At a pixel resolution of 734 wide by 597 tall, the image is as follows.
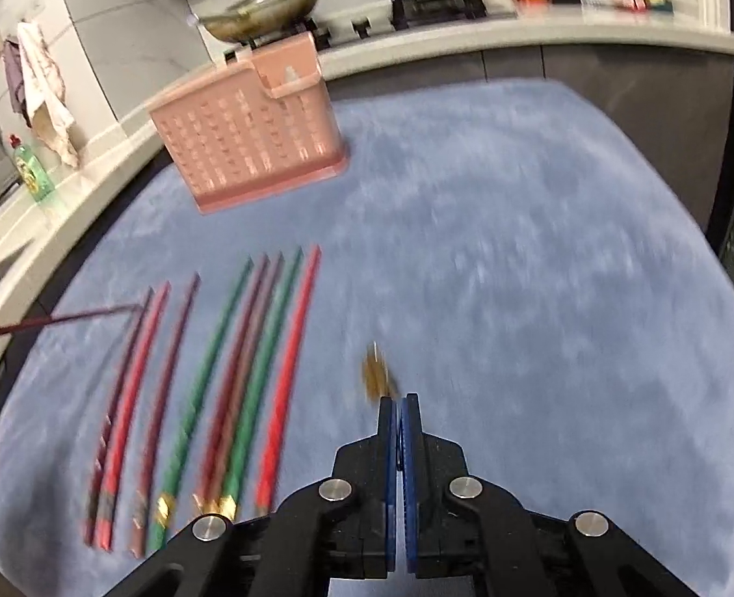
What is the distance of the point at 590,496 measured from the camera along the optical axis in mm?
142

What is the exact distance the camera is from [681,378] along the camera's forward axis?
16.1 cm

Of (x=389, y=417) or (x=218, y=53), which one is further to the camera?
(x=218, y=53)

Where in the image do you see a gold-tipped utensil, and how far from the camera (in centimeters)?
(374,374), 22.2 centimeters

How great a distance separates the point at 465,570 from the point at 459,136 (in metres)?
0.41

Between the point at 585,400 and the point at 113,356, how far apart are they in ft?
1.18

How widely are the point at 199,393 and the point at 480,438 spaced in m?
0.18

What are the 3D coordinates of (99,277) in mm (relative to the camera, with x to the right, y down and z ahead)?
(-340, -29, 427)

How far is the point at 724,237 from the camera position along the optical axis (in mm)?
850

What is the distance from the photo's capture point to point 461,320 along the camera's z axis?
232 mm

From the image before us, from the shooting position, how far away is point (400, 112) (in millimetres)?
501

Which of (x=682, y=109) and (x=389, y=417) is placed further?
(x=682, y=109)

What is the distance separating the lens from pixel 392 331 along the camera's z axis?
0.788 feet

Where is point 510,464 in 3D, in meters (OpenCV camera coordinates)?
(0.065, 0.076, 0.165)

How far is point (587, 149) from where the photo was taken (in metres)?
0.33

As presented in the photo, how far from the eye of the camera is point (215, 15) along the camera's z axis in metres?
0.64

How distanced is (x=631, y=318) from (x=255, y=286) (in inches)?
10.45

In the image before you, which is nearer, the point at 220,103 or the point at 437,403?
the point at 437,403
